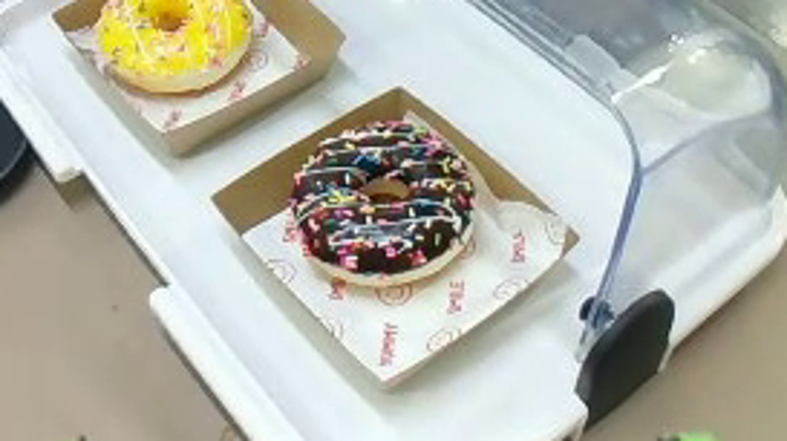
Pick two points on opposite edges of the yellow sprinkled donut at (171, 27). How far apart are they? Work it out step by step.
Actual span ≈ 9.5 cm
Edge pixels: (96, 31), (249, 31)
Span in pixels = 249 - 96 = 153 px
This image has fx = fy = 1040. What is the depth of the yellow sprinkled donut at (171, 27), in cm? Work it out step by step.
Distance from the camera = focal length × actual span / span in pixels = 1040 × 9.5 / 153 = 64.6 cm
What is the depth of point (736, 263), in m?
0.497
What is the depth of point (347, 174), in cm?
53.2
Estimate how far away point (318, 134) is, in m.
0.557
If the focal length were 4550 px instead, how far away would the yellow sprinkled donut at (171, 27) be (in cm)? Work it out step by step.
Distance from the camera = focal length × actual span / span in pixels = 4550 × 9.5 / 153 = 282.5 cm
